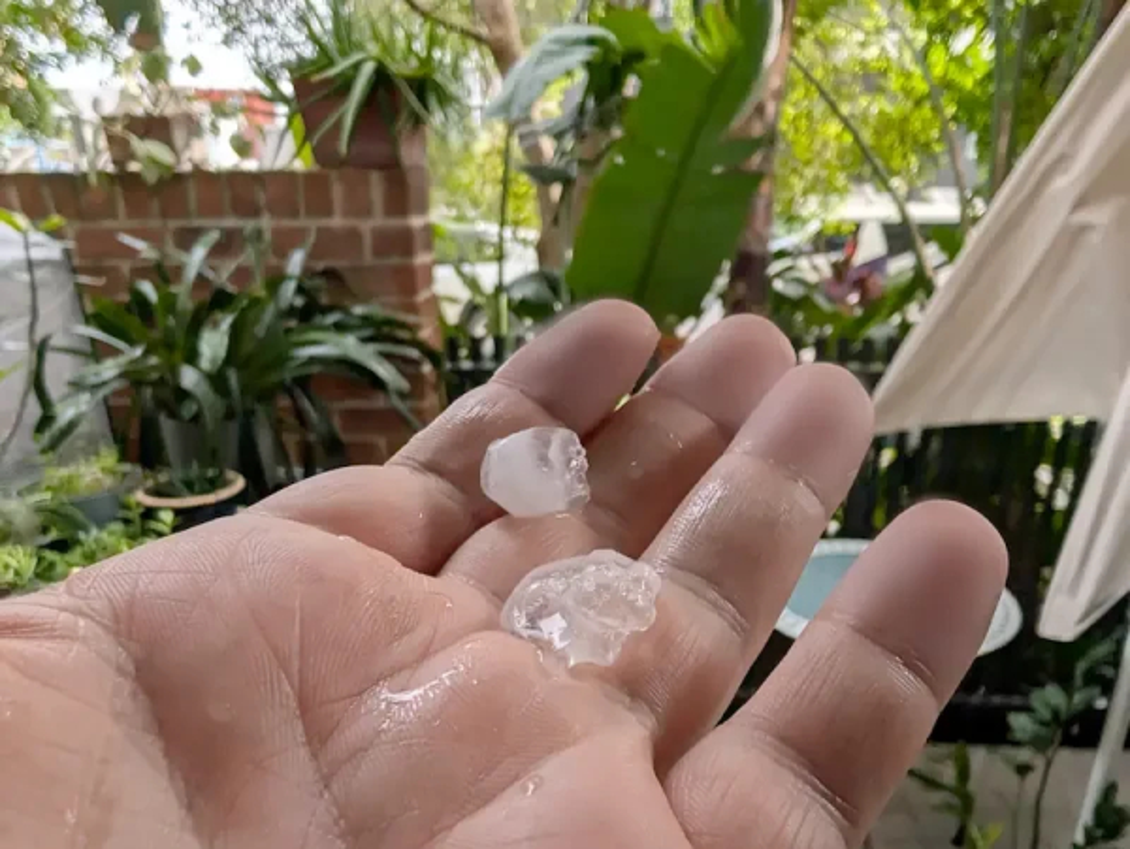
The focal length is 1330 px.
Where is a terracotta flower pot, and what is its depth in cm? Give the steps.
Location: (366, 132)
Opposite edges: (298, 104), (426, 157)
Apparent size = √((426 - 298)² + (157 - 104)²) = 139 px
Actual size ≈ 26.9 cm
Distance from the camera = focal length · actual size / apparent size = 1330 · 26.9 / 139 = 257.4 cm
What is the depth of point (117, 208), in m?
2.70
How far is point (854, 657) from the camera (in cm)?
123.7
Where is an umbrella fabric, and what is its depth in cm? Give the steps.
Location: (1046, 326)
Opposite edges: (1040, 631), (1125, 16)
Apparent size = √((1125 - 1040)² + (631 - 16)²) = 621 px
Actual size ≈ 72.5 cm
Distance from the camera = focal length · actual size / apparent size = 1330 · 72.5 / 621 = 155.3 cm
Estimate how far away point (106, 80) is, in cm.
266.9
